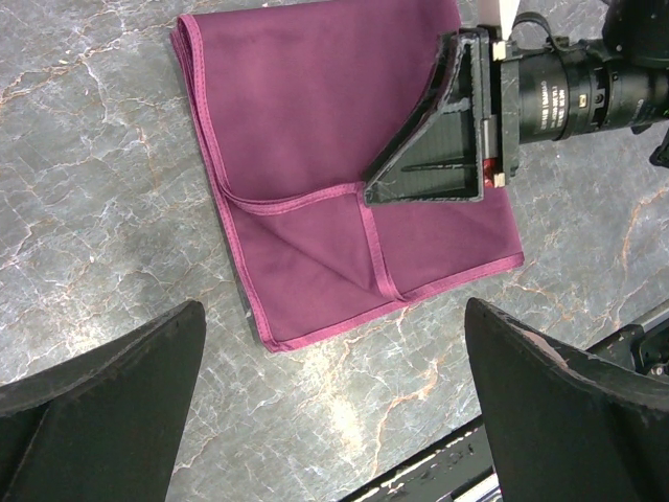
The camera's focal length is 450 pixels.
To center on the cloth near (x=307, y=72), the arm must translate left.
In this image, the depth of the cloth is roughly 34 centimetres.
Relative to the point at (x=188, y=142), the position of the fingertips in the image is lower.
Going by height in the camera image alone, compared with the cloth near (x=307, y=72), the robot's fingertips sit lower.
